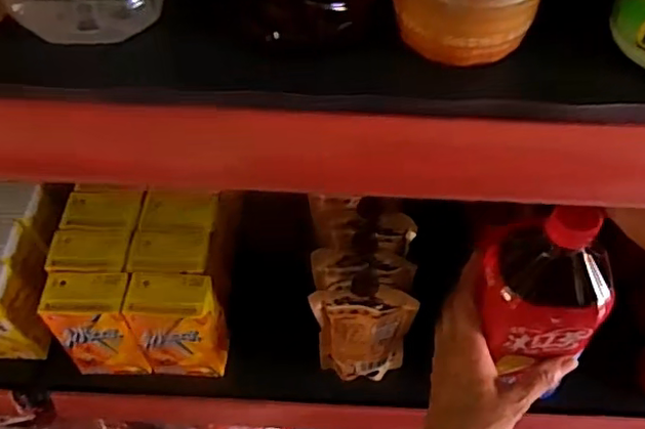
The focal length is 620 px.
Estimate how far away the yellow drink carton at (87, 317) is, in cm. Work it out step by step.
Endpoints: (49, 272), (148, 374)
Actual size ~ 12.4 cm
Size in the image = sqrt((148 - 49)**2 + (374 - 272)**2) = 142 px
Depth = focal length * actual size / size in the image = 620 * 12.4 / 142 = 54.1 cm
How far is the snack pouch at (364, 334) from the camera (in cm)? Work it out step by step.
Endpoints: (310, 303), (419, 304)
Actual size ~ 9.1 cm
Size in the image = sqrt((419 - 310)**2 + (304 - 303)**2) = 109 px
Depth = focal length * actual size / size in the image = 620 * 9.1 / 109 = 51.8 cm
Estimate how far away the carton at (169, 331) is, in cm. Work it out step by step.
Endpoints: (126, 322), (226, 322)
Actual size ~ 8.6 cm
Size in the image = 226 - 126 = 100 px
Depth = focal length * actual size / size in the image = 620 * 8.6 / 100 = 53.3 cm
